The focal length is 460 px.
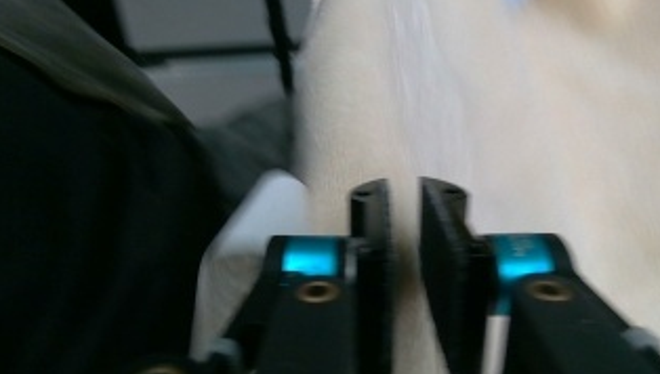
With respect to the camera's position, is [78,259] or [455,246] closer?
[455,246]

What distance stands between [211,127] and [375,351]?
341 millimetres

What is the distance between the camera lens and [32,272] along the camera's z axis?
0.22m

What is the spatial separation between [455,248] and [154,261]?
0.21 meters

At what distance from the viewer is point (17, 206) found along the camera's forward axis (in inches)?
9.08

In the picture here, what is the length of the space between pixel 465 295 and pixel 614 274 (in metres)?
0.17

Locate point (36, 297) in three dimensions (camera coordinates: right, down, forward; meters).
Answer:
(-0.138, 0.052, 0.221)

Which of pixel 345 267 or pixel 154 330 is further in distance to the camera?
pixel 154 330

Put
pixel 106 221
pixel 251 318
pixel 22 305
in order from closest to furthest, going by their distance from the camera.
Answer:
pixel 251 318 → pixel 22 305 → pixel 106 221

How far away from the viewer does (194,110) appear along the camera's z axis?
1.37 m

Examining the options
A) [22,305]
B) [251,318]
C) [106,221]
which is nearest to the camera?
[251,318]

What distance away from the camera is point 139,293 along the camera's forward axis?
0.801 feet

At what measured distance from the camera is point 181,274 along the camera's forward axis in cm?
26.5

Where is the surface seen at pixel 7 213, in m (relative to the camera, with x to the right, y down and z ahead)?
(-0.154, 0.013, 0.226)

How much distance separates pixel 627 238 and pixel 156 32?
162.8cm

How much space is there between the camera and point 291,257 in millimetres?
83

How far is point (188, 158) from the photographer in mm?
320

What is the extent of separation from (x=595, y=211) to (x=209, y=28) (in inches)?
60.42

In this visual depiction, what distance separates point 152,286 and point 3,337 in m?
0.07

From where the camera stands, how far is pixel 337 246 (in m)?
0.08

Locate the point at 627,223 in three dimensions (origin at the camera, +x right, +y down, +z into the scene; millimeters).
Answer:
(151, 19, 222)

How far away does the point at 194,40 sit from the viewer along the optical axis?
5.003ft

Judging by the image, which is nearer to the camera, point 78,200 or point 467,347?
point 467,347
